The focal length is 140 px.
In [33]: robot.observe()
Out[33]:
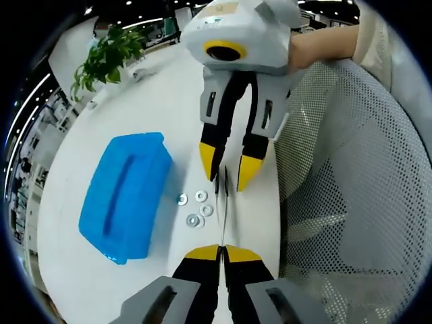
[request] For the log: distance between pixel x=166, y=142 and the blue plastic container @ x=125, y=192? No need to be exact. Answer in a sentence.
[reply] Going straight from pixel x=166, y=142 to the blue plastic container @ x=125, y=192 covers 11 cm.
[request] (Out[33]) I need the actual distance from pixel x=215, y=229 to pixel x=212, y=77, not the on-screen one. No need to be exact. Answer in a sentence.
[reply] The Euclidean distance from pixel x=215, y=229 to pixel x=212, y=77 measures 16 cm.
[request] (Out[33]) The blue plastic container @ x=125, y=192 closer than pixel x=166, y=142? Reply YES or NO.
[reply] YES
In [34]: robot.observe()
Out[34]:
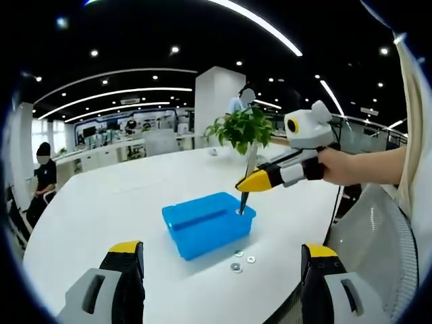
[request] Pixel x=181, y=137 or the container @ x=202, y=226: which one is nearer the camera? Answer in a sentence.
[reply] Comparing how far pixel x=181, y=137 and the container @ x=202, y=226 are from the camera, the nearer is the container @ x=202, y=226.
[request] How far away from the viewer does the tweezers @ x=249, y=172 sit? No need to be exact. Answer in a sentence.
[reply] From where the picture was taken, the tweezers @ x=249, y=172 are about 22 cm away.
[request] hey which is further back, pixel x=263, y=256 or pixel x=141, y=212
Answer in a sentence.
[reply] Given pixel x=263, y=256 and pixel x=141, y=212, the farther one from the lens is pixel x=141, y=212.
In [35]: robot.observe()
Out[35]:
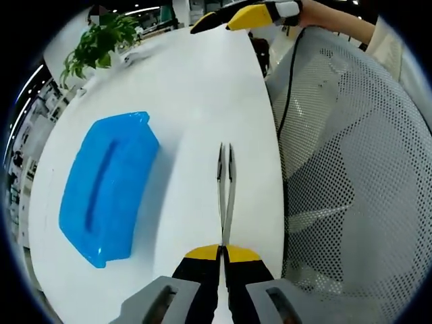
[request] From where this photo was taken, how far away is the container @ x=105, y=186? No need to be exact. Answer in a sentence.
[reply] From where the picture was taken, the container @ x=105, y=186 is about 15 cm away.
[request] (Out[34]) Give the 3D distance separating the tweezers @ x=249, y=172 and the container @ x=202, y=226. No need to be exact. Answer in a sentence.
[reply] The direct distance between the tweezers @ x=249, y=172 and the container @ x=202, y=226 works out to 17 cm.
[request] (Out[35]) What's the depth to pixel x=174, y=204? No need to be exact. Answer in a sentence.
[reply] Seen from the camera, pixel x=174, y=204 lies at a depth of 14 cm.
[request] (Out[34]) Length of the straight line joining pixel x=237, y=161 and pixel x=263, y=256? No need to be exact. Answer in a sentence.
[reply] A straight line from pixel x=237, y=161 to pixel x=263, y=256 would be 68 cm long.
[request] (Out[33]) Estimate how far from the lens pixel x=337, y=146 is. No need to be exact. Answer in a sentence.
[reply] From the look of it, pixel x=337, y=146 is 14 cm from the camera.
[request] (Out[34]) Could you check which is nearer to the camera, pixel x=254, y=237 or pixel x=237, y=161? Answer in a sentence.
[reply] When pixel x=254, y=237 and pixel x=237, y=161 are compared by distance to the camera, the closer is pixel x=254, y=237.
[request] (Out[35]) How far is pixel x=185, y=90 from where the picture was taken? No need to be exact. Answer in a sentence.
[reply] The camera depth at pixel x=185, y=90 is 22 cm.
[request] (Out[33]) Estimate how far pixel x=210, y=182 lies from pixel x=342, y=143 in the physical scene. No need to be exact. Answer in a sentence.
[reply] The direct distance between pixel x=342, y=143 and pixel x=210, y=182 works out to 18 cm.
